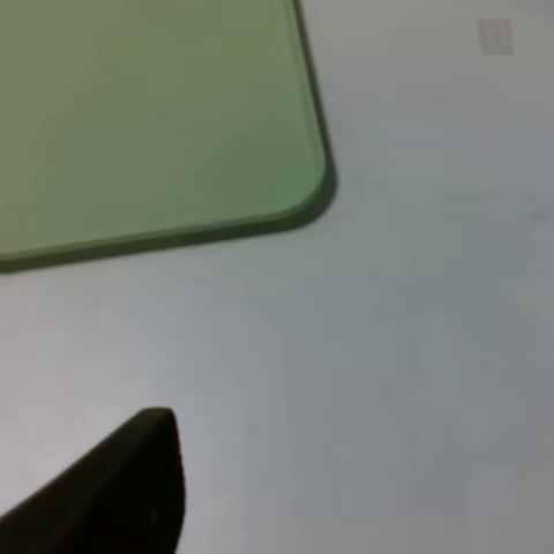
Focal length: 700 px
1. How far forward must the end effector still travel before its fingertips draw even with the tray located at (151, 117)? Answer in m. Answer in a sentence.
The along-axis distance from the fingertips to the tray located at (151, 117) works out to 0.247 m.
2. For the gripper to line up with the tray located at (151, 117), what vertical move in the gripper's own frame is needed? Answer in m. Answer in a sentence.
In the tool frame, the tray located at (151, 117)'s up/down displacement from the approach line is 0.016 m up.
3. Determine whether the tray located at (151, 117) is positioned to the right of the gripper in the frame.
Nope.
